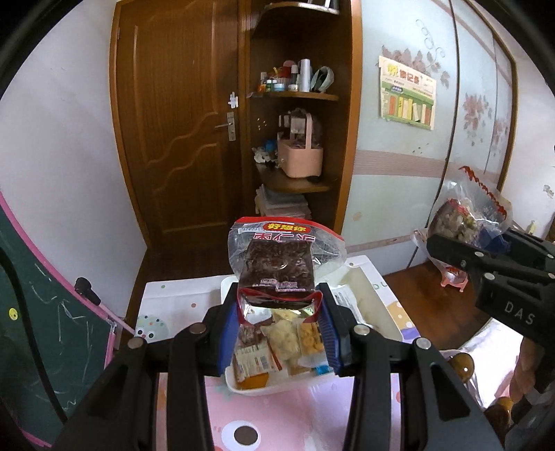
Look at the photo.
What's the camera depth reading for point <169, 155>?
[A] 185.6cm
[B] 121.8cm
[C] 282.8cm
B
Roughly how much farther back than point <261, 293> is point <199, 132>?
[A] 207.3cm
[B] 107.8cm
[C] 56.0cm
B
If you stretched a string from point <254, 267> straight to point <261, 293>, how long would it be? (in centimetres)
1.7cm.
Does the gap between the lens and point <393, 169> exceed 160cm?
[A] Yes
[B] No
B
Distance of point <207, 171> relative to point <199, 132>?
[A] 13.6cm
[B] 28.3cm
B
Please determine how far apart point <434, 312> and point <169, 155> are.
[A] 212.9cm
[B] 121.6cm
A
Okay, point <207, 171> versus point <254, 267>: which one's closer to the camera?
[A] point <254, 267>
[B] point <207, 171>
A
